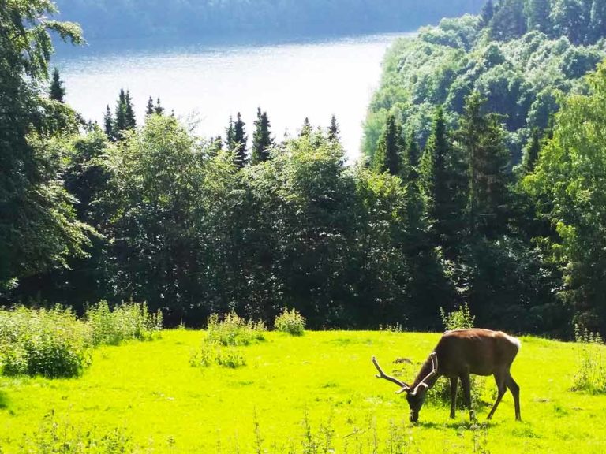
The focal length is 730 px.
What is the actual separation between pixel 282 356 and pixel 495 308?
33508 mm

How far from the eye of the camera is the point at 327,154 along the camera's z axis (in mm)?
50156

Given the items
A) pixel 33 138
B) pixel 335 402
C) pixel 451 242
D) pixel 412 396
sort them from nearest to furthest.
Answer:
pixel 412 396
pixel 335 402
pixel 33 138
pixel 451 242

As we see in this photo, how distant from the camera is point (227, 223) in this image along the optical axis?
51844mm

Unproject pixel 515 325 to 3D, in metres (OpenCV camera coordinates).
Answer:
(15.27, 7.11, 52.78)

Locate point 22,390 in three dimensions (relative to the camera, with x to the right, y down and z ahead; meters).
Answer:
(-6.89, 4.02, 18.06)

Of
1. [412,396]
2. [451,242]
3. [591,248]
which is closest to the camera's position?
[412,396]

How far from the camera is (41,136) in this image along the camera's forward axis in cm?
3475

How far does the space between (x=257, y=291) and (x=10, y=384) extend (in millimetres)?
32448

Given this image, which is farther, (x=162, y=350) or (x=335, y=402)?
(x=162, y=350)

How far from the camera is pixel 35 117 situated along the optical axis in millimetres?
32938

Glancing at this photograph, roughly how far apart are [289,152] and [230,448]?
3828cm

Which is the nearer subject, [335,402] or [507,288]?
[335,402]

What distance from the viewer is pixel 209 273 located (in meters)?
51.5

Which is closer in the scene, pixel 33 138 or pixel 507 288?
pixel 33 138

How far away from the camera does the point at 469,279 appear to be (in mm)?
57750

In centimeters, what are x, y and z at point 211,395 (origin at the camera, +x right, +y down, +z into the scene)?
(-237, 435, 1897)

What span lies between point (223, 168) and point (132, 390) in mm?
37488

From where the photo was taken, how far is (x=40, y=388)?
18.5 meters

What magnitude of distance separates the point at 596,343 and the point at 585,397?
37.0 ft

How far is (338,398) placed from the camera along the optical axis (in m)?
18.6

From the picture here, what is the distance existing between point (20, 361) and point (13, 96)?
53.1ft

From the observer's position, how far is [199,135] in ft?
183
